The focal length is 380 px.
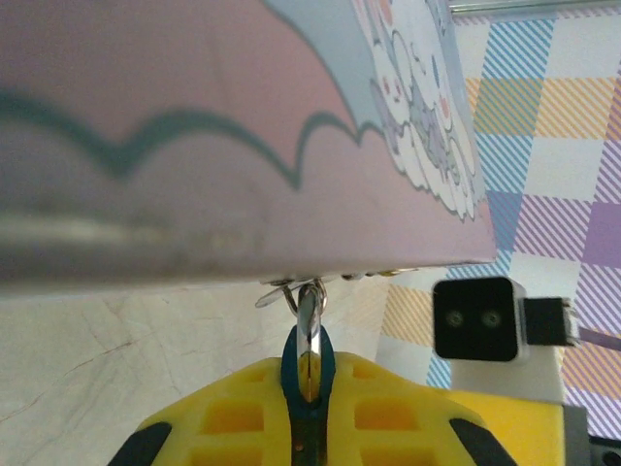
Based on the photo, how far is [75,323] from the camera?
132 mm

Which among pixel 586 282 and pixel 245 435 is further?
pixel 586 282

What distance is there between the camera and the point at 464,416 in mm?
63

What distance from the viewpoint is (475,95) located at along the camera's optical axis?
2.008ft

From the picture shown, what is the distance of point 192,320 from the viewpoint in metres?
0.188

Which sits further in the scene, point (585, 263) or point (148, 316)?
point (585, 263)

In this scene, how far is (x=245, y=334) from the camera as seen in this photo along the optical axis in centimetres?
23.4

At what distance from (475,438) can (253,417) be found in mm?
37

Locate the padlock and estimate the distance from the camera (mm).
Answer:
[290,364], 79 mm

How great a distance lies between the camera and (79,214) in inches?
1.57

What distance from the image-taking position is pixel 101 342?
0.467 ft

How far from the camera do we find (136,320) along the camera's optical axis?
0.156 m

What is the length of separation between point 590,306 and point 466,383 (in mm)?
483

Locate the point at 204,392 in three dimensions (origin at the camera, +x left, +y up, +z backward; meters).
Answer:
(0.019, -0.030, -0.072)

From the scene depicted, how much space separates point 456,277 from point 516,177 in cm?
17.9

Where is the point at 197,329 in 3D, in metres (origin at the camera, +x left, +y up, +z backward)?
(0.054, -0.048, -0.192)

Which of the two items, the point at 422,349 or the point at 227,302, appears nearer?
the point at 227,302

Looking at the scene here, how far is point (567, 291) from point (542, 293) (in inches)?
1.21
